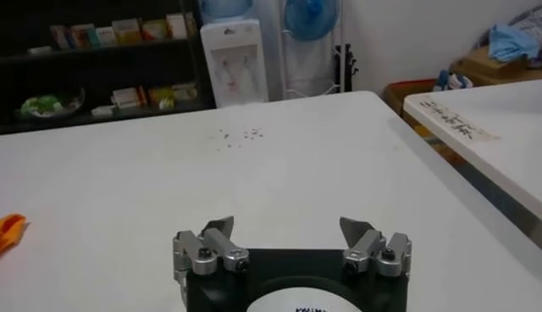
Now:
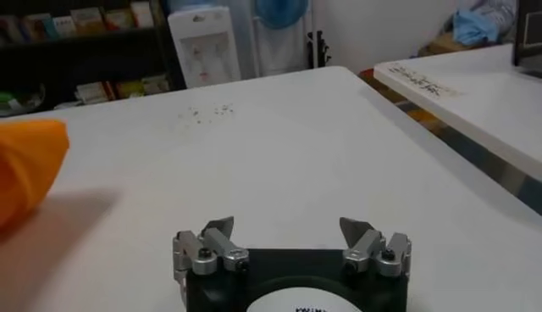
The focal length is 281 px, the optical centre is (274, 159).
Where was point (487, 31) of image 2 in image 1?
[526, 48]
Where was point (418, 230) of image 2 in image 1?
[444, 285]
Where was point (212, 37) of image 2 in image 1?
[241, 49]
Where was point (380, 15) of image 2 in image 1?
[411, 29]
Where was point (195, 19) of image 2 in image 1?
[226, 32]
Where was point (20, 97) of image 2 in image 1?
[63, 100]
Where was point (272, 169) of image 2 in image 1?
[299, 205]
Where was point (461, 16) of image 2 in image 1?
[499, 31]
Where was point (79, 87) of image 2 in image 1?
[115, 92]
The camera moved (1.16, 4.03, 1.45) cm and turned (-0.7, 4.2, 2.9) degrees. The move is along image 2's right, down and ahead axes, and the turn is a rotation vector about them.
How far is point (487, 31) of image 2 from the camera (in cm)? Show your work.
Same point in image 1: (526, 48)
Lens distortion: small
With the camera's turn undone = (526, 48) rotated by (0.7, -4.2, -2.9) degrees = (487, 39)
Shift in y = 39 − 31 = 8 px, too small to triangulate
Depth ≈ 163.7 cm
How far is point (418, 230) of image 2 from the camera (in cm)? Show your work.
Same point in image 1: (444, 285)
Lens distortion: small
With the camera's turn undone = (444, 285) rotated by (0.7, -4.2, -2.9) degrees = (422, 268)
Shift in y = 268 − 230 = 38 px
Pixels from centre = 268 − 159 = 109 px
Depth = (focal length × move down − pixels from centre × move ahead) ÷ shift = (281 × 4.03 − 109 × 1.45) ÷ 38 = (1132.43 − 158.05) ÷ 38 = 974.38 ÷ 38 = 25.6 cm
